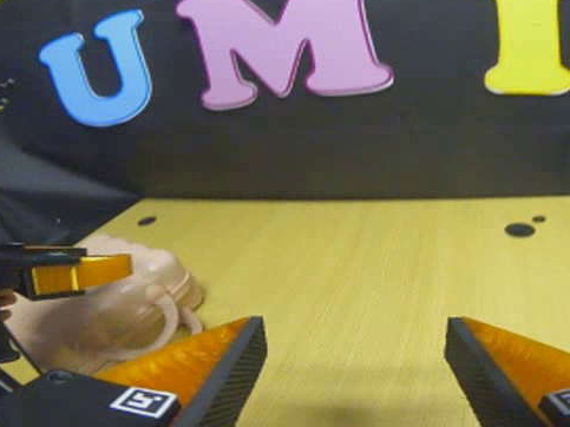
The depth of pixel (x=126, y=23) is 66.0 cm.
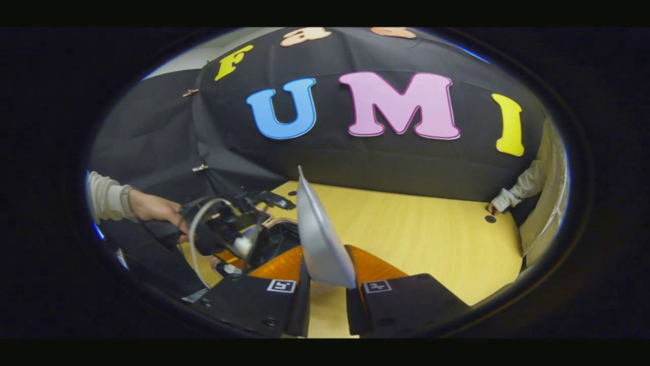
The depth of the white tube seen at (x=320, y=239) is 9.2 cm.
